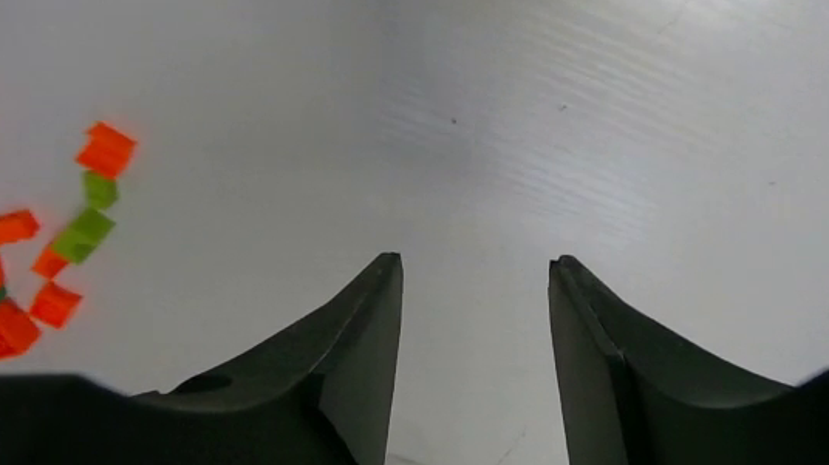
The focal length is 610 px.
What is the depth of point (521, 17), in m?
0.212
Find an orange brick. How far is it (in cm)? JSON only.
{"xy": [53, 308], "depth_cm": 26.9}
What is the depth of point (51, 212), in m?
0.253
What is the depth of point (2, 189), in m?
0.248
